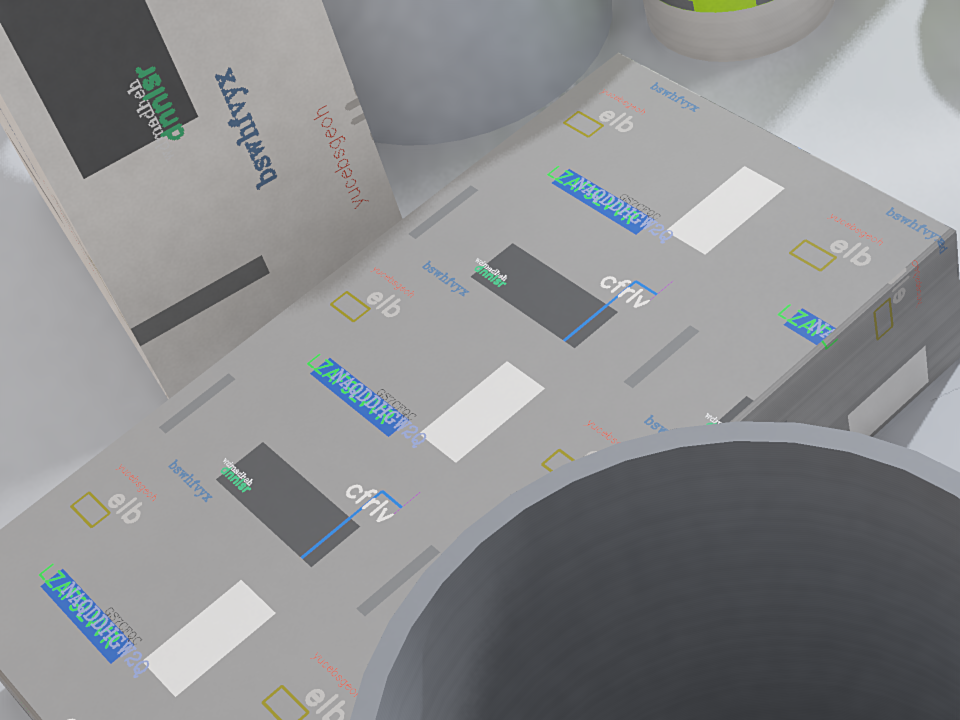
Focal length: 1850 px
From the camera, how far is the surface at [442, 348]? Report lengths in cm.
35.1

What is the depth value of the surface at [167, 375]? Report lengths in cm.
39.8

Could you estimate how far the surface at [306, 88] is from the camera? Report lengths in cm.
37.1

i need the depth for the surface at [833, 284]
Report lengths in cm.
33.8

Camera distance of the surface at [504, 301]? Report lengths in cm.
35.5

